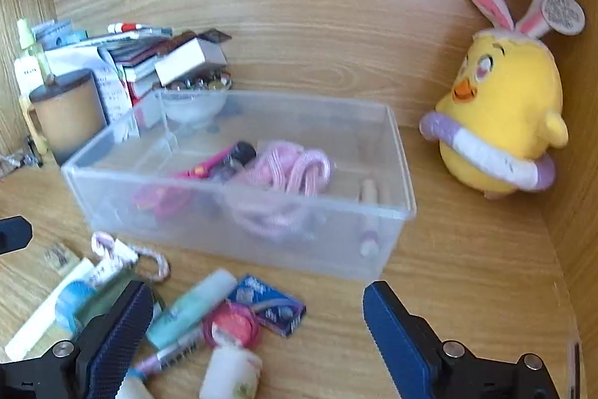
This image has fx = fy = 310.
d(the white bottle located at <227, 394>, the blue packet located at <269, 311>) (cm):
6.8
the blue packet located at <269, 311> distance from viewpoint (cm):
19.4
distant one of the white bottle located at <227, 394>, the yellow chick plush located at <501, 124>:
yellow chick plush
